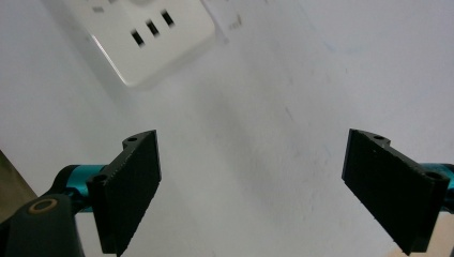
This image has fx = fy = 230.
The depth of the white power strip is 18.1 centimetres.
